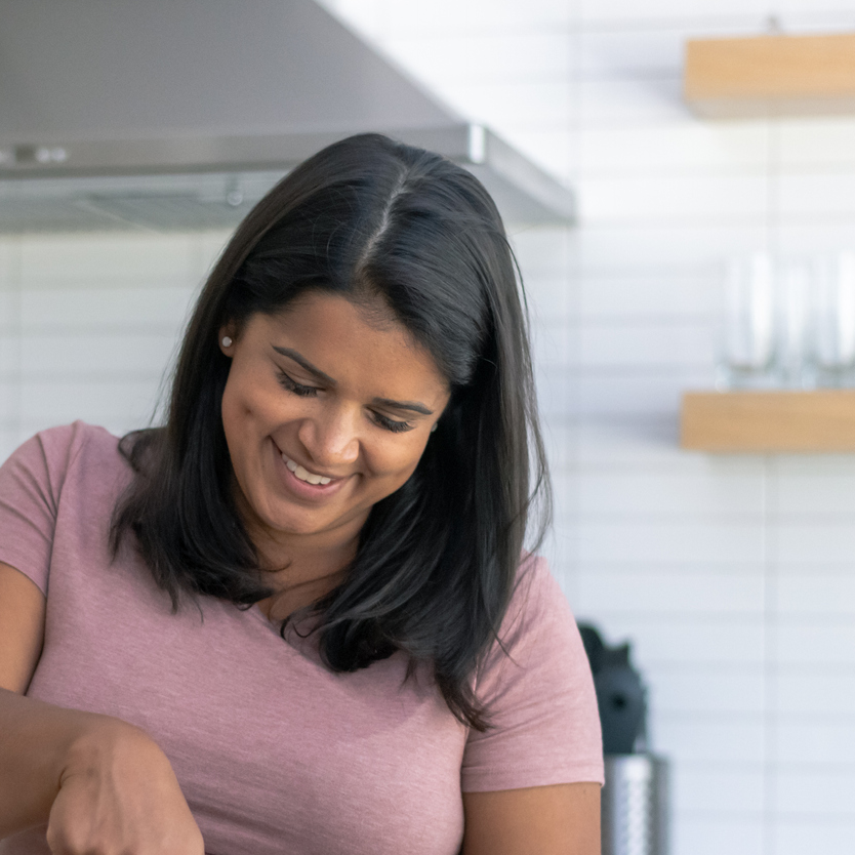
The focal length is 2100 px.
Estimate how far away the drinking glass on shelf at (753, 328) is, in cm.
253.1
